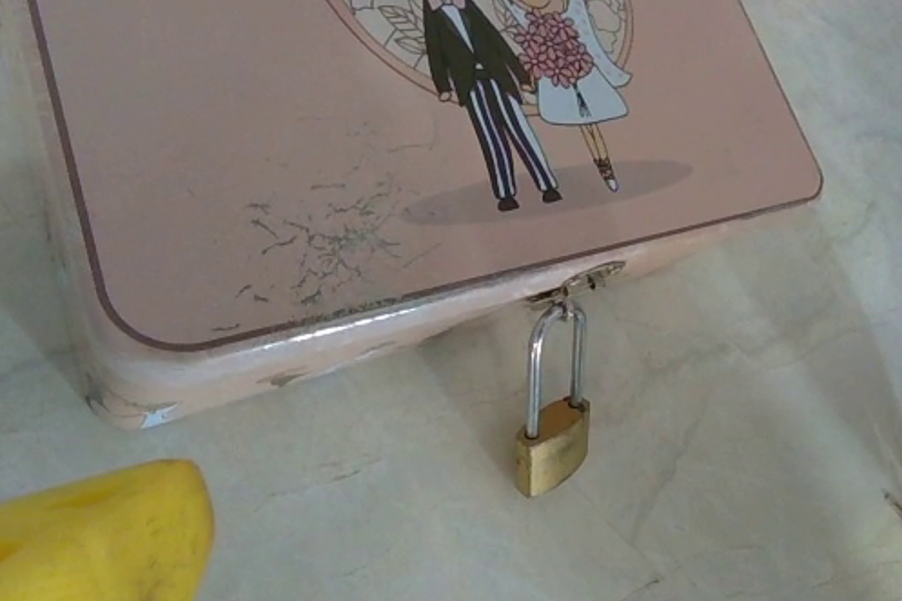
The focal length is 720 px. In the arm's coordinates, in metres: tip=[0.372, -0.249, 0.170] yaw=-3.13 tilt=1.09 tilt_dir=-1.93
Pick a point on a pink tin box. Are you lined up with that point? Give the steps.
Pink tin box: at (209, 64)
Spot straight below the gripper: (260, 569)
Error right in the picture ≈ -0.053 m
Error up in the picture ≈ 0.092 m
Picture right, in the arm's axes = (cos(yaw), sin(yaw)) = (cos(-3.13), sin(-3.13)) = (-1.000, -0.012)
Picture up, in the arm's axes = (-sin(yaw), cos(yaw)) = (0.012, -1.000)
Move = error right × picture right + error up × picture up = -0.053 × (-1.000, -0.012) + 0.092 × (0.012, -1.000) = (0.054, -0.091) m
Target = tip + move = (0.372, -0.249) + (0.054, -0.091) = (0.426, -0.340) m
Length of the move = √(0.054² + (-0.091)²) = 0.106 m
Lined up (within 0.02 m)? 0.106 ≥ 0.02, so no
